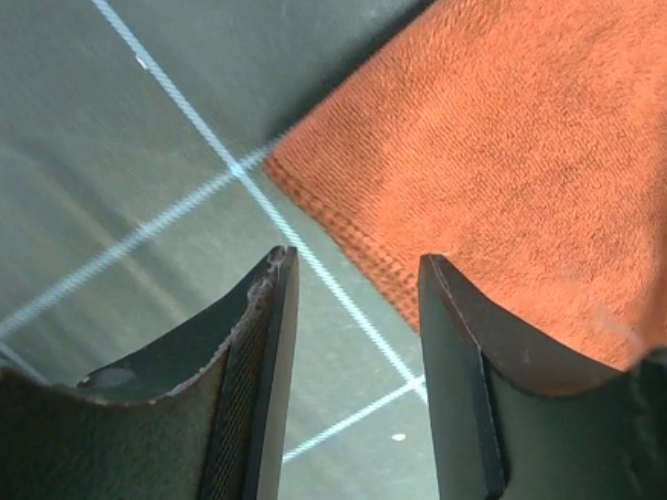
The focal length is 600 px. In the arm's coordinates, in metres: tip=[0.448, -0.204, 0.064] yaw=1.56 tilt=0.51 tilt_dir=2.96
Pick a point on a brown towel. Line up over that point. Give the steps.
Brown towel: pixel (611, 125)
Where the gripper would land: (346, 199)
Offset right in the picture ≈ 0.082 m
Offset up in the picture ≈ 0.022 m
Picture right, in the arm's axes = (cos(yaw), sin(yaw)) = (cos(1.56), sin(1.56)) = (0.011, 1.000)
Picture up, in the arm's axes = (-sin(yaw), cos(yaw)) = (-1.000, 0.011)
Move = offset right × picture right + offset up × picture up = 0.082 × (0.011, 1.000) + 0.022 × (-1.000, 0.011) = (-0.021, 0.082) m
Target = tip + move = (0.448, -0.204) + (-0.021, 0.082) = (0.427, -0.122) m
Distance to move = √((-0.021)² + 0.082²) = 0.085 m
Already lined up (within 0.02 m)? 0.085 ≥ 0.02, so no
